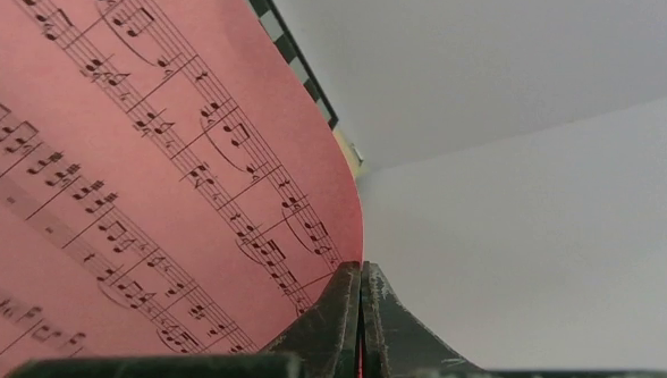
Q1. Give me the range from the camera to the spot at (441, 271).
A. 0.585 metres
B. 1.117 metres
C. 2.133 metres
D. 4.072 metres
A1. A

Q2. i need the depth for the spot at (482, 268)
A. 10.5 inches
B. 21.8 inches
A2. B

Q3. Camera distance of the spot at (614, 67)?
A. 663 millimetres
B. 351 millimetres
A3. A

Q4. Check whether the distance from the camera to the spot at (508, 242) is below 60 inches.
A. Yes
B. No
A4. A

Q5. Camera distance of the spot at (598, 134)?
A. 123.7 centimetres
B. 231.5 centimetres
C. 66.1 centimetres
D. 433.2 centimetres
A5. C

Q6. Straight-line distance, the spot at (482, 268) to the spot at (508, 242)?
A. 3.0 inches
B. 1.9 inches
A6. B

